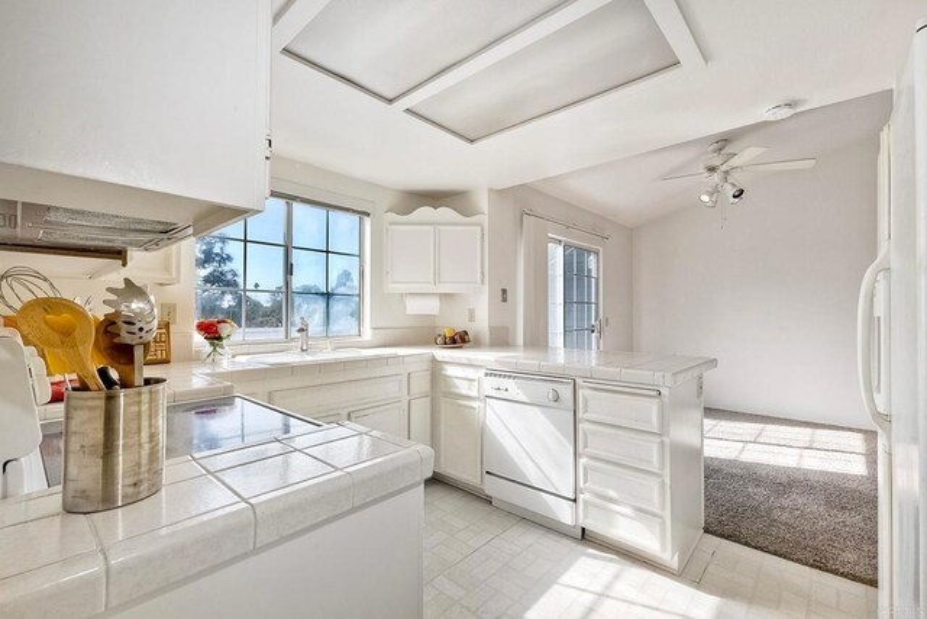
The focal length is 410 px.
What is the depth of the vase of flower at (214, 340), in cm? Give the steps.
Opposite edges: (215, 318), (215, 361)
Actual size: about 22.9 cm
Apparent size = 361 - 318 = 43 px
Depth = focal length * actual size / apparent size = 410 * 22.9 / 43 = 218.3 cm
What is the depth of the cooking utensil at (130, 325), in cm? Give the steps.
Opposite edges: (129, 278), (133, 386)
Actual size: about 15.4 cm
Apparent size = sqrt((133 - 129)^2 + (386 - 278)^2) = 108 px
Depth = focal length * actual size / apparent size = 410 * 15.4 / 108 = 58.5 cm
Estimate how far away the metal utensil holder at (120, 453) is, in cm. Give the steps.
Opposite edges: (113, 389), (113, 509)
Actual size: about 15.5 cm
Apparent size = 509 - 389 = 120 px
Depth = focal length * actual size / apparent size = 410 * 15.5 / 120 = 53.0 cm
